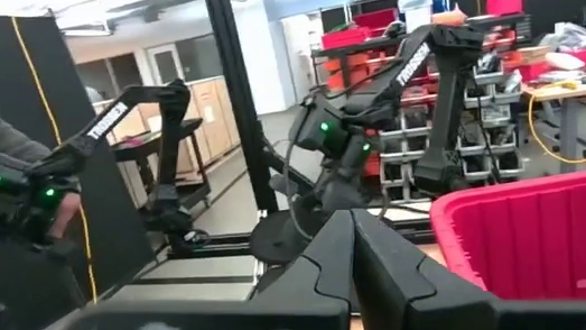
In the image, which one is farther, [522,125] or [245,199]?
[245,199]

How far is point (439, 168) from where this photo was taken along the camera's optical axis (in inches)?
25.31

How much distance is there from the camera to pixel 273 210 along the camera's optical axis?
2.501 feet

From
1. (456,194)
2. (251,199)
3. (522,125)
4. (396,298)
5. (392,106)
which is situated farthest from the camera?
(251,199)

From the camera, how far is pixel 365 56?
90.41 inches

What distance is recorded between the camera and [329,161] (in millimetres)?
559

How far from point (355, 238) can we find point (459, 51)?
660mm

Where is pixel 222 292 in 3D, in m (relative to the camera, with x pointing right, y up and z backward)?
(-0.410, -0.748, -2.150)

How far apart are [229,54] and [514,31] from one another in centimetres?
186.3

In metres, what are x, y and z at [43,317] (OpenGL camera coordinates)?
(-1.415, -0.863, -2.124)

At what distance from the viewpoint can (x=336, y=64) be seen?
8.222 ft

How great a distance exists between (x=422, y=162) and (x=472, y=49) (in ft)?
0.73

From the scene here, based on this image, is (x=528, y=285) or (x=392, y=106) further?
(x=392, y=106)

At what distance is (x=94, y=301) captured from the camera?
2.31m

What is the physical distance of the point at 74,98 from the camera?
2.33 meters

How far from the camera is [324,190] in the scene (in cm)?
55.0

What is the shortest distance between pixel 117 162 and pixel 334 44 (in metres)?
1.70

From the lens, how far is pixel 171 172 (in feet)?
2.68

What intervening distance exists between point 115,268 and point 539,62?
9.918ft

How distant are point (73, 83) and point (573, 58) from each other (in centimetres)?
305.7

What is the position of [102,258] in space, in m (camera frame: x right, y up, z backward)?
(-1.230, -0.607, -2.406)

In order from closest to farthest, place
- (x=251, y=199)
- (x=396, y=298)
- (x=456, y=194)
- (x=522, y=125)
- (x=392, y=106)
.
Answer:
(x=396, y=298), (x=456, y=194), (x=392, y=106), (x=522, y=125), (x=251, y=199)

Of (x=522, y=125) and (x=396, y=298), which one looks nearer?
(x=396, y=298)
